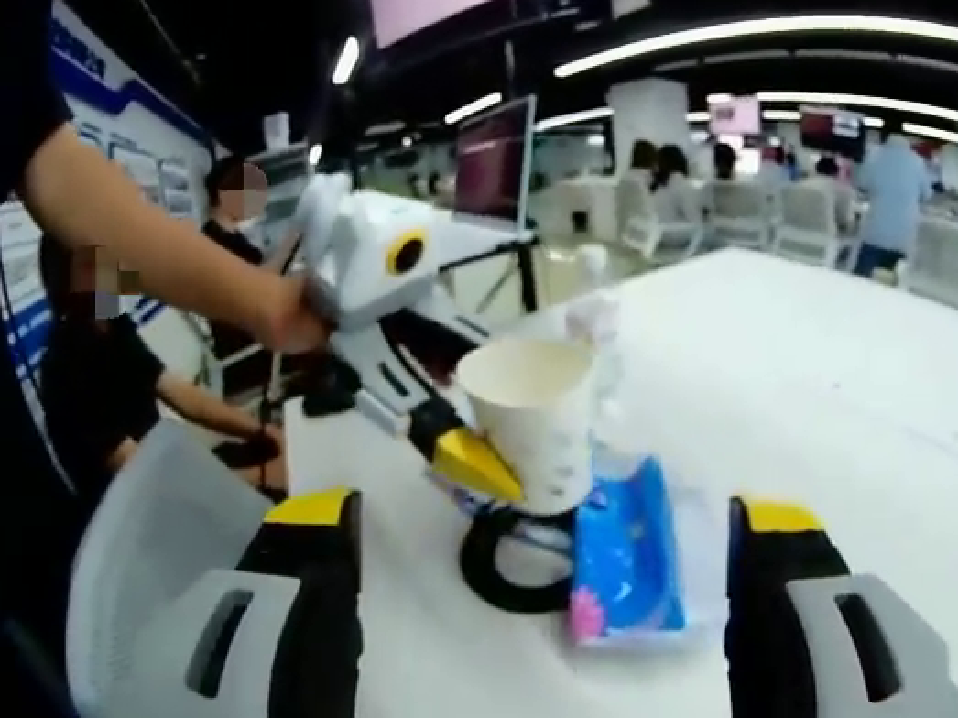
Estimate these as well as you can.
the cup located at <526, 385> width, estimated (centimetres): 5.1
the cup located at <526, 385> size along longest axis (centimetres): 9.4
